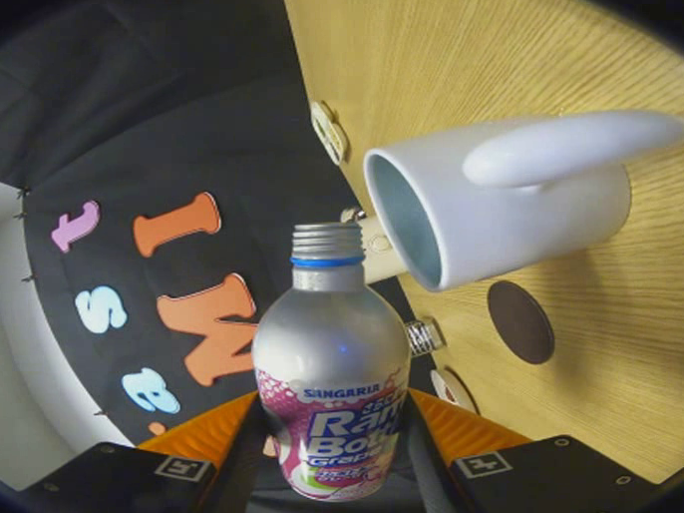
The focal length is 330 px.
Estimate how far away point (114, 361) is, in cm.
88.9
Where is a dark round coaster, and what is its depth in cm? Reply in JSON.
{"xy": [520, 320], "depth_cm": 19.4}
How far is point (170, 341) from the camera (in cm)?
87.5
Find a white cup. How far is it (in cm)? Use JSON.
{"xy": [472, 199], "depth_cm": 7.6}
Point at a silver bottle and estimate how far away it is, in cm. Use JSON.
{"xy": [330, 340], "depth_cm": 10.3}
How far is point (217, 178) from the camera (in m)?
0.767
